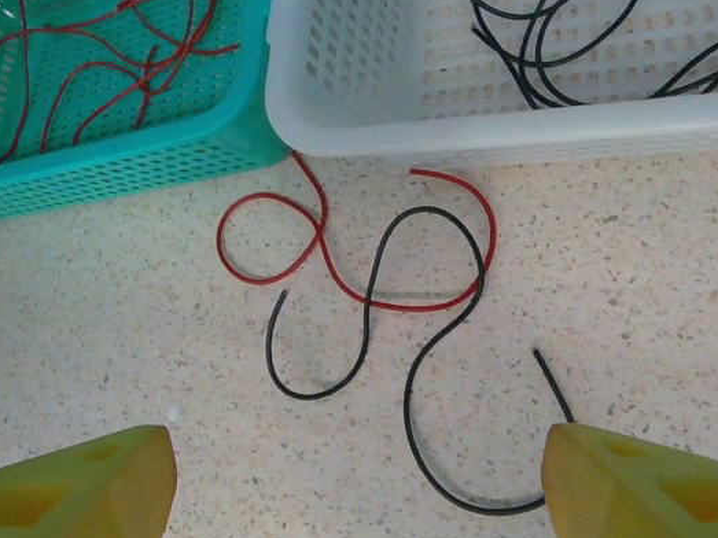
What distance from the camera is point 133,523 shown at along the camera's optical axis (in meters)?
0.080

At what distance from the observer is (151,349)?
0.360 m

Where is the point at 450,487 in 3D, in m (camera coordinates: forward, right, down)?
(0.273, 0.046, 0.110)

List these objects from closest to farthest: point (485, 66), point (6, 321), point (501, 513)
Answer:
point (501, 513)
point (485, 66)
point (6, 321)

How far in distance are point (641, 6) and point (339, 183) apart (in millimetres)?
199

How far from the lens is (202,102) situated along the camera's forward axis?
1.303 feet

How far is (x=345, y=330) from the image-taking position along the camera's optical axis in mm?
315

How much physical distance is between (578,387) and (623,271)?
63 millimetres

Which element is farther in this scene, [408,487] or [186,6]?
[186,6]

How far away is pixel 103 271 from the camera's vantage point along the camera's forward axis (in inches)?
15.50

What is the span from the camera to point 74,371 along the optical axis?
37.8 cm

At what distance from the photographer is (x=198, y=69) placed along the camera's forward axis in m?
0.409

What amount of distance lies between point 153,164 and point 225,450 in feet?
0.585

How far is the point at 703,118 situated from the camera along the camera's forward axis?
0.584ft

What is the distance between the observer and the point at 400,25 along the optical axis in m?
0.333

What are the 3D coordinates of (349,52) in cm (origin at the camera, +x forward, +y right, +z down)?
(28.6, -0.5, -11.7)

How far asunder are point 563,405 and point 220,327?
0.682 ft

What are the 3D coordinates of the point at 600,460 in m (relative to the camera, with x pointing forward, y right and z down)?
(0.076, 0.034, 0.027)

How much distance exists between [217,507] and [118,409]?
3.91 inches

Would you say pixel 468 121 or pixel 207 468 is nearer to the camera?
pixel 468 121

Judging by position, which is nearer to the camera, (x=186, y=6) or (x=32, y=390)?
(x=32, y=390)

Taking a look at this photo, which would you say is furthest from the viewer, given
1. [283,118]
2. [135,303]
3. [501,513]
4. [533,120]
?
[135,303]

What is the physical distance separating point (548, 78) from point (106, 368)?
338 millimetres
